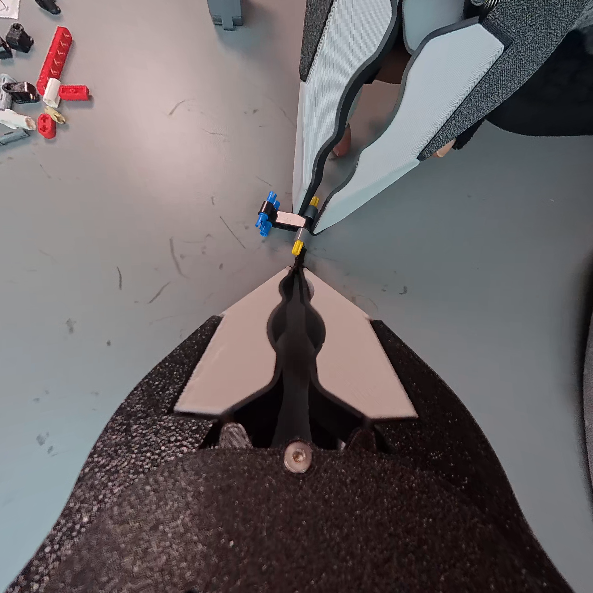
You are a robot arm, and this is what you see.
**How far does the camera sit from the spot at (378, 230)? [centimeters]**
17 cm

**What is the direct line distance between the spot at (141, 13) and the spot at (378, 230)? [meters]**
0.24 m

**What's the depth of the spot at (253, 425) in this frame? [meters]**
0.07 m

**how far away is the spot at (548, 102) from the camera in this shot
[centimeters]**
18 cm

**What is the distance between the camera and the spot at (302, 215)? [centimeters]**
15 cm

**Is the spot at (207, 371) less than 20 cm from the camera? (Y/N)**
Y

